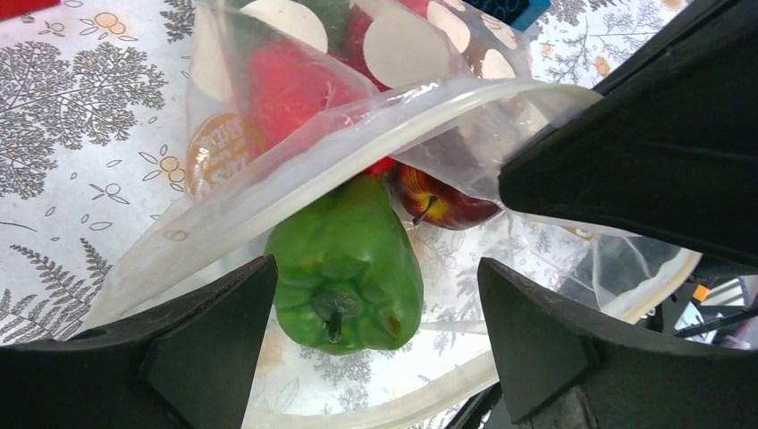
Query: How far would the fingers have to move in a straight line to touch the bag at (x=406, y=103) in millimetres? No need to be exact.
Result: 78
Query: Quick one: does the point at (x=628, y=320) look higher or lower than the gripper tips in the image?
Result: lower
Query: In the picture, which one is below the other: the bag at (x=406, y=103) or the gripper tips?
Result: the gripper tips
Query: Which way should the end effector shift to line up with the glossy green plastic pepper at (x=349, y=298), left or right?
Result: left
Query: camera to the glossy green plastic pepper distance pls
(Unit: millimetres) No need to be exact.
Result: 170
